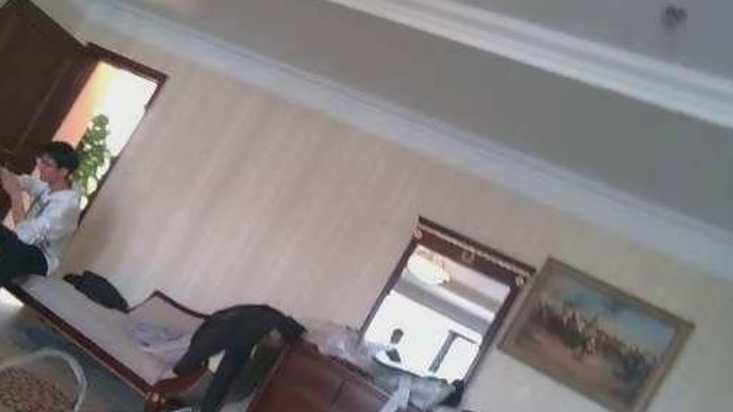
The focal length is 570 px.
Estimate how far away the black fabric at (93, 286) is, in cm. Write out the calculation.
Physical size ≈ 45.1 cm
Edge pixels: (75, 274), (128, 309)
Size in pixels = √((128 - 75)² + (309 - 274)²) = 64 px
Distance from the camera = focal length · physical size / size in pixels = 570 · 45.1 / 64 = 401.7 cm
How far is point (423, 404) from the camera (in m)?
2.92
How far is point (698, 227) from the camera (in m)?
3.08
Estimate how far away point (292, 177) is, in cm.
394.6
